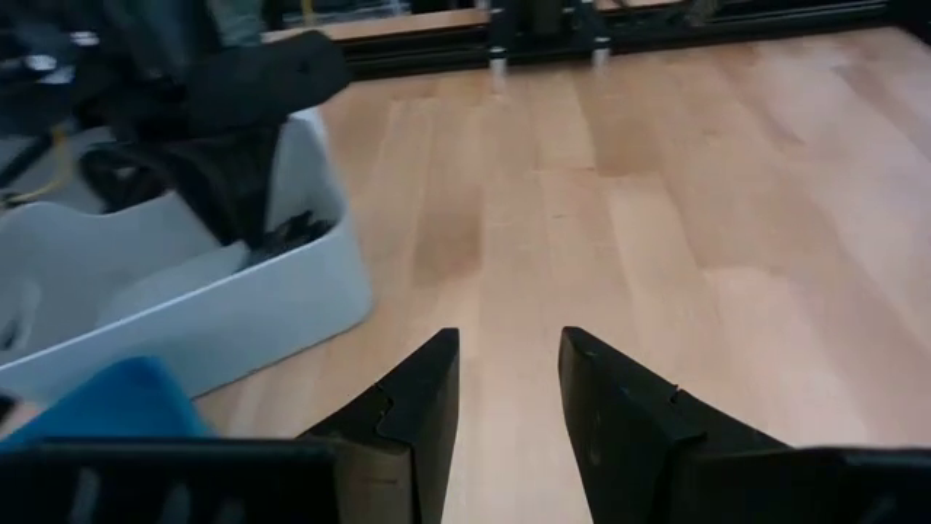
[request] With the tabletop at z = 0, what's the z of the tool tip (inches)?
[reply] The tool tip's height over the tabletop is 5.7 inches.
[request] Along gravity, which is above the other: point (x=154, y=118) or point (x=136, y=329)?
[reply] Of point (x=154, y=118) and point (x=136, y=329), point (x=154, y=118) is higher.
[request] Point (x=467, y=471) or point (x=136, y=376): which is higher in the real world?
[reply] The one that's higher is point (x=136, y=376).
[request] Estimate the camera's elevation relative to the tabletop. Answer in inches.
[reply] The camera is 9.4 inches above the tabletop.
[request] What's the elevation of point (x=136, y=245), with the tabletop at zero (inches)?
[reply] Relative to the tabletop, the height of point (x=136, y=245) is 1.2 inches.
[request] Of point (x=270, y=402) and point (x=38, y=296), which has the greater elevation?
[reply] Of point (x=270, y=402) and point (x=38, y=296), point (x=38, y=296) is higher.
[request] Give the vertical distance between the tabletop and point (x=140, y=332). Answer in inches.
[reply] Relative to the tabletop, the height of point (x=140, y=332) is 2.8 inches.
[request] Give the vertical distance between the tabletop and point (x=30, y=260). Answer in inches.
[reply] Relative to the tabletop, the height of point (x=30, y=260) is 2.4 inches.
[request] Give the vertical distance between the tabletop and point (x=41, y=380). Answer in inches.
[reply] Point (x=41, y=380) is 2.6 inches above the tabletop.
